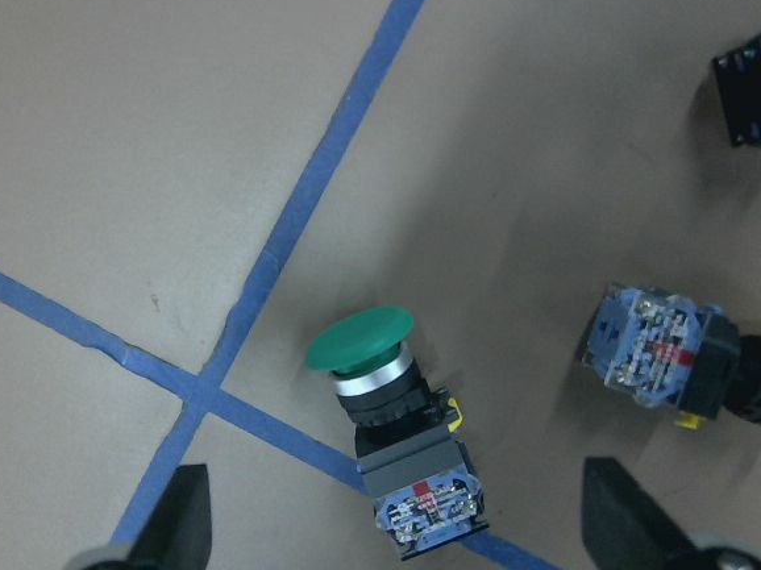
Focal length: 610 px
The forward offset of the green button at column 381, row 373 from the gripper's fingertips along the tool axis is 3.7 centimetres.
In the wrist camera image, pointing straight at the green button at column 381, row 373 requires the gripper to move up.
